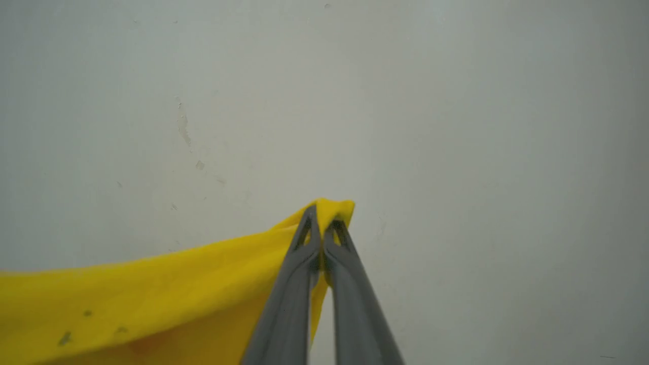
[request] How far is it from the spot at column 442, row 101 over to the spot at column 555, row 298?
a. 626 millimetres
b. 397 millimetres
[reply] b
[request] The spot at column 555, row 298 — depth?
a. 416 millimetres
b. 614 millimetres
[reply] a
[request] i need the depth for the spot at column 109, row 58
a. 471 millimetres
b. 683 millimetres
c. 324 millimetres
[reply] a
[request] Tell me the distance between the camera and the spot at column 542, row 182.
a. 392 millimetres
b. 219 millimetres
[reply] a
[request] Depth of the spot at column 442, row 101 from the viewer?
a. 729 millimetres
b. 398 millimetres
[reply] b
